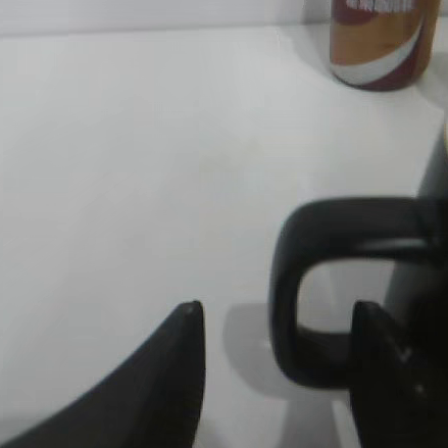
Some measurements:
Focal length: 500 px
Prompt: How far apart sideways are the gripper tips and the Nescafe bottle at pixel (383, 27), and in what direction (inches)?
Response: right: 2.2

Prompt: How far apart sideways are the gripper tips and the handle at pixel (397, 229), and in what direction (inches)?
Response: right: 0.9

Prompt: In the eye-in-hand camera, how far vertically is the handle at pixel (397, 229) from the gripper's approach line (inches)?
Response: up: 1.5

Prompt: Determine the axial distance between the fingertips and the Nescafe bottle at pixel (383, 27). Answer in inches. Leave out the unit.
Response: 6.5

